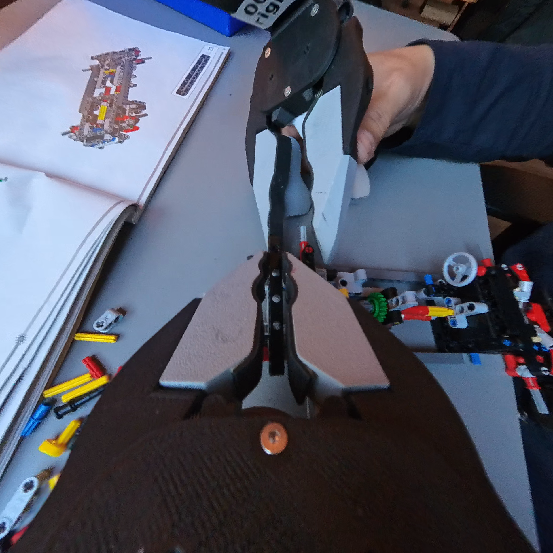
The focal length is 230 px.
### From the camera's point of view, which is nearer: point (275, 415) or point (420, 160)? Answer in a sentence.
Depth-wise, of point (275, 415) and point (420, 160), the nearer is point (275, 415).

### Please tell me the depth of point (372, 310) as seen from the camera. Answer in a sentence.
Relative to the camera, point (372, 310) sits at a depth of 6.3 inches.

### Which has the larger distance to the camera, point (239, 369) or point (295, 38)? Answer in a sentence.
Of the two, point (239, 369) and point (295, 38), the farther is point (295, 38).

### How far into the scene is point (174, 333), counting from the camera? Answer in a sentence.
Point (174, 333) appears at a camera distance of 3.1 inches.

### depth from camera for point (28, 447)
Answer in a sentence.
The distance from the camera to point (28, 447) comes out to 4.9 inches.

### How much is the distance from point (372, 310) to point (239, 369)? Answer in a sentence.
Measured in 3D, the distance from point (372, 310) to point (239, 369) is 4.7 inches.

